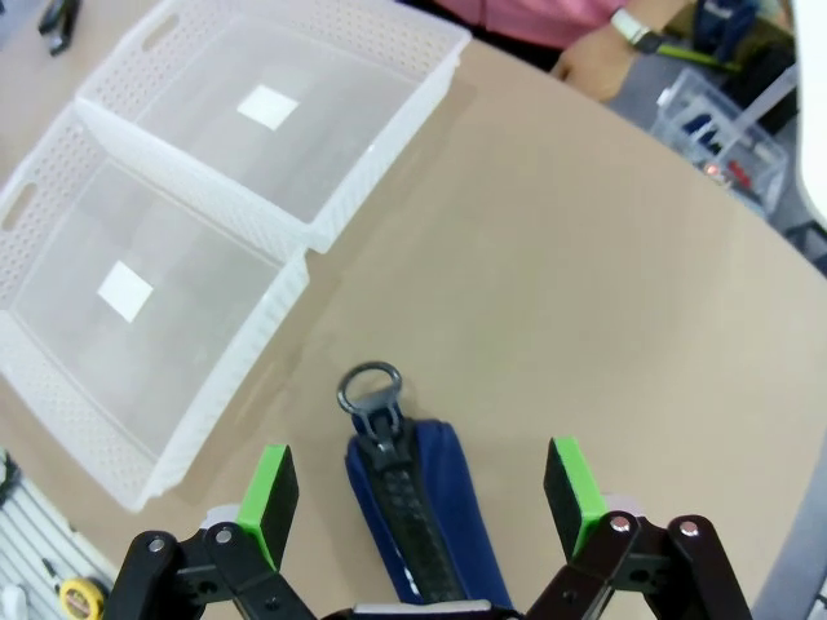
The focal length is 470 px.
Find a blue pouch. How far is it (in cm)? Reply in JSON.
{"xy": [408, 474], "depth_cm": 24.4}
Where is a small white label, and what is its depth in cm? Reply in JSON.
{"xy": [124, 289], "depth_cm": 34.9}
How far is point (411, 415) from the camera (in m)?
0.336
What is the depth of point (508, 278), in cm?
36.0
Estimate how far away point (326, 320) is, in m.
0.350
